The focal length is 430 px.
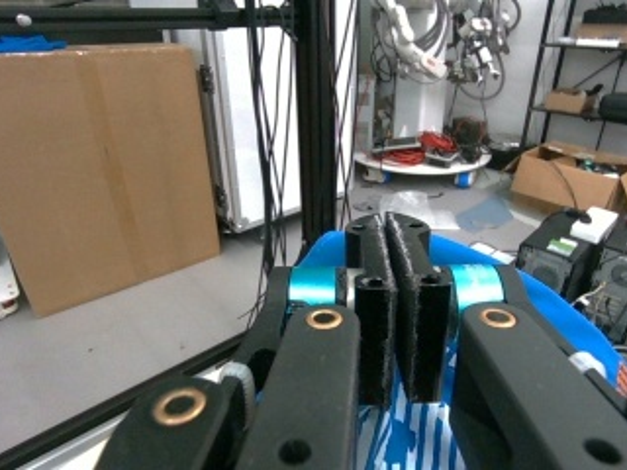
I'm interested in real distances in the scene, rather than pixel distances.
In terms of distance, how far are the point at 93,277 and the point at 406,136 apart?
6.698ft

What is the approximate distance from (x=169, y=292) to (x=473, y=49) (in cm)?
221.8

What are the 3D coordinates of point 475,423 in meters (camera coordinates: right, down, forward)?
(0.027, 0.032, 0.070)

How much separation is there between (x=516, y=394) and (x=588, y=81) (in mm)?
3240

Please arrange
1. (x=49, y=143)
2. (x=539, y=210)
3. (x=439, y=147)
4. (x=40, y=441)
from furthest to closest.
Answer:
(x=439, y=147) → (x=539, y=210) → (x=49, y=143) → (x=40, y=441)

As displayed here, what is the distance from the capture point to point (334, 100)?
113.2 centimetres

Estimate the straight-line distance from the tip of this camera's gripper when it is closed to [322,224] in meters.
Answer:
1.19

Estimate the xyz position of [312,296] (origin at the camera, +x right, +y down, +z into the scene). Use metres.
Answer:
(0.000, 0.012, 0.086)

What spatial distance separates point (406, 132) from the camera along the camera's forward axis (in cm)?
285.3

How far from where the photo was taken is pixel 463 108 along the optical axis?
10.282ft

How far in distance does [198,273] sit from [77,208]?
1.734 ft

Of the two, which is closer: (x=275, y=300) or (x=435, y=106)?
(x=275, y=300)

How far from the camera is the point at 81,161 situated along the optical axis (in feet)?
4.90

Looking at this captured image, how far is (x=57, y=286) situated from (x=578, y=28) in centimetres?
306.3

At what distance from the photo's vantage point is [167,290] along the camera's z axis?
5.731 feet

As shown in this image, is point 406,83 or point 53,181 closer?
point 53,181

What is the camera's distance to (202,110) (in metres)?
1.76

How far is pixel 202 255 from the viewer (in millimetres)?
1922

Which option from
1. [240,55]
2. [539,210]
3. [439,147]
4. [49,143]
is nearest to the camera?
[49,143]

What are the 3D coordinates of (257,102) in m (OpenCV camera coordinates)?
(-0.130, -0.312, 1.014)

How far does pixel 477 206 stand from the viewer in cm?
242.2

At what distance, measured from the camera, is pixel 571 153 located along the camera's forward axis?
2.35 m

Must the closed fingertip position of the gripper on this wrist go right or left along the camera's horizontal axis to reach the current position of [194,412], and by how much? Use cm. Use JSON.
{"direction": "left", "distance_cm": 3.0}

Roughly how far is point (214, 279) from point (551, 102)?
2.31 meters

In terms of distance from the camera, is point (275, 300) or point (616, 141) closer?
point (275, 300)

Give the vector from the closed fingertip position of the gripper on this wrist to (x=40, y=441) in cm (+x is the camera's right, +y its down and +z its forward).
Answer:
(-73.5, 54.0, 105.1)

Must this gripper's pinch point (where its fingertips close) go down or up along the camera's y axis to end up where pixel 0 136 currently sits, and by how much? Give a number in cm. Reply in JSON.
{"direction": "up", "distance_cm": 30.6}
